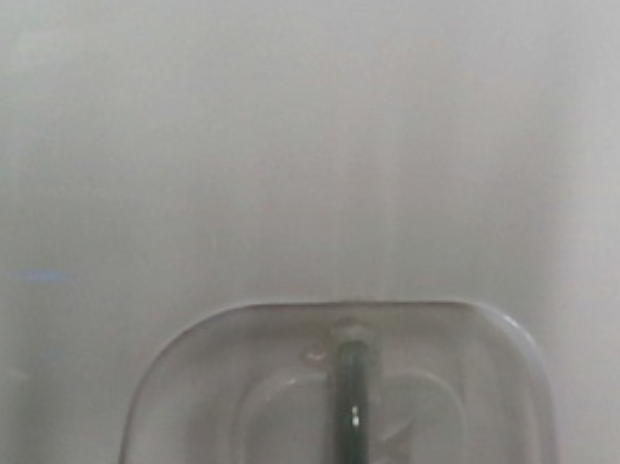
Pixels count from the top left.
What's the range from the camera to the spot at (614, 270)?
About 18.9 cm from the camera.
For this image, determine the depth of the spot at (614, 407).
Estimated at 18.5 cm.
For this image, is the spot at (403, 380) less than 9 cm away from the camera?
No
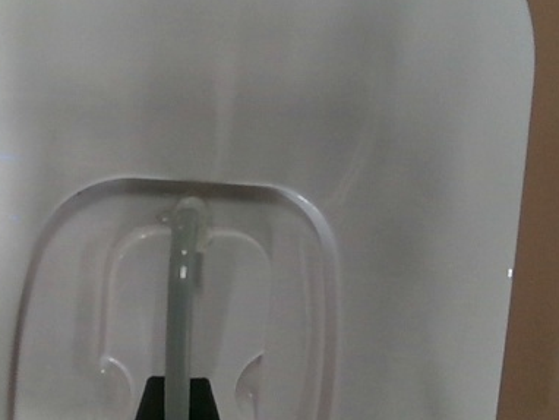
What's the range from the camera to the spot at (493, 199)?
About 20.9 cm from the camera.
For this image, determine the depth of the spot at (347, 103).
Estimated at 19.3 cm.
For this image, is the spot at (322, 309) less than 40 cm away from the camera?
Yes
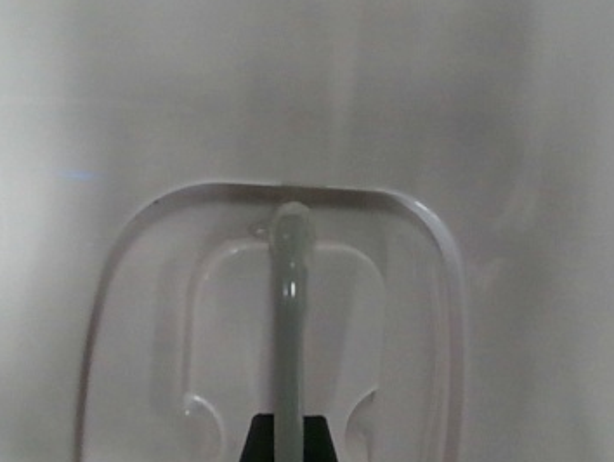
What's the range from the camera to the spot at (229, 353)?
About 18.3 cm from the camera.
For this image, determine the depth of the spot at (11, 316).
Estimated at 17.0 cm.
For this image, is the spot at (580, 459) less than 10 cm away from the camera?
No
